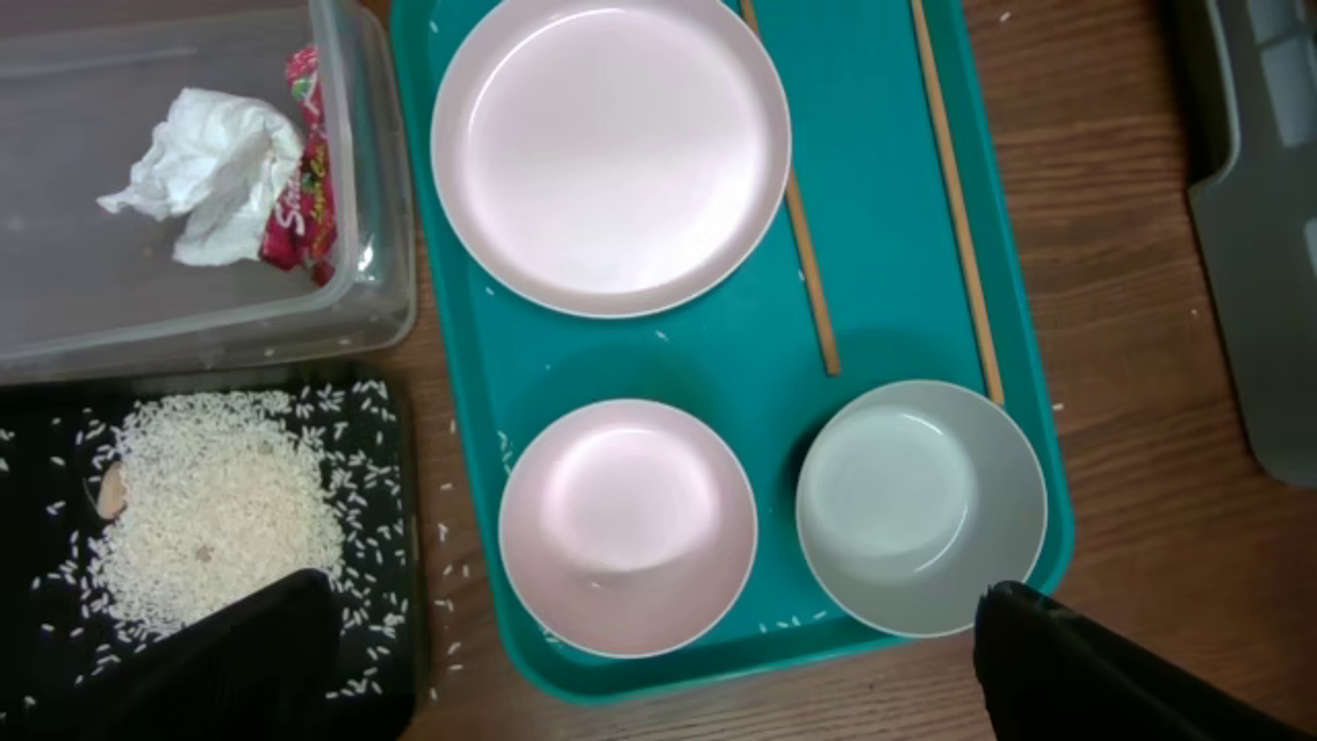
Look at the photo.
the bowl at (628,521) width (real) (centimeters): 12.2
